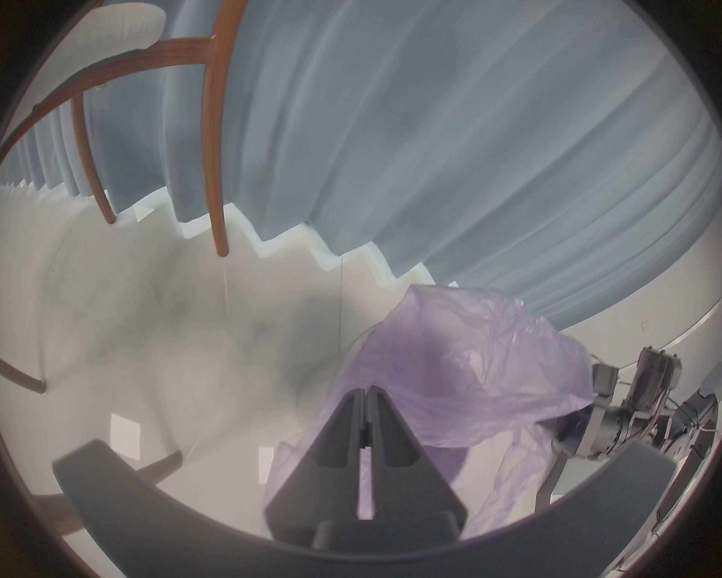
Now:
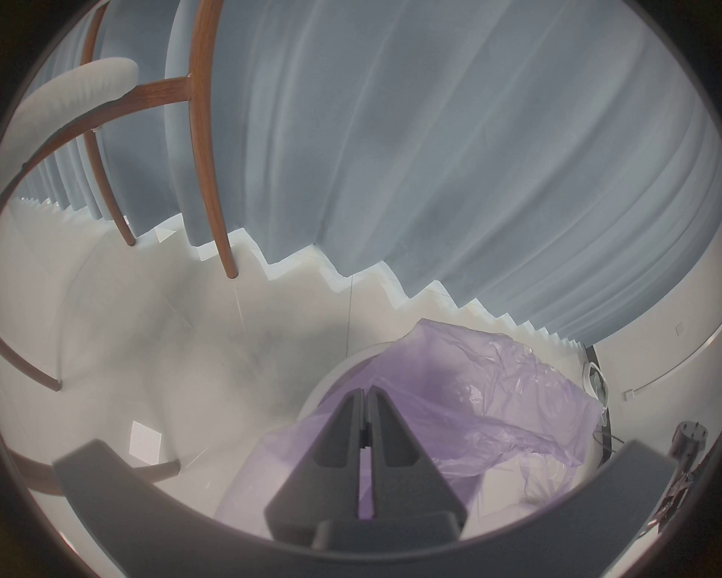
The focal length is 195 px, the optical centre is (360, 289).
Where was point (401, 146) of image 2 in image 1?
[410, 137]
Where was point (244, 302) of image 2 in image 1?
[237, 281]
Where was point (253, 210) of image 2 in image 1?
[248, 185]
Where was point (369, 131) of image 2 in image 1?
[378, 117]
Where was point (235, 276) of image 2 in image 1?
[225, 253]
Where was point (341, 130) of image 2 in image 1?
[350, 112]
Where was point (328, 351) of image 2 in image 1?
[323, 328]
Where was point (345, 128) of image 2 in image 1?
[354, 111]
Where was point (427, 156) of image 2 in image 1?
[431, 149]
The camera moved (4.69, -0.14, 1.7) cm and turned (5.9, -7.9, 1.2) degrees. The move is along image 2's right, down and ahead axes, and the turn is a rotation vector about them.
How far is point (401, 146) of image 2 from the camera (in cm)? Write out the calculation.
In image 1: (410, 137)
Lens distortion: too large to triangulate
Depth ≈ 24.0 cm
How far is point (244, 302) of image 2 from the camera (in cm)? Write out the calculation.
In image 1: (237, 281)
Lens distortion: too large to triangulate
Depth ≈ 39.5 cm
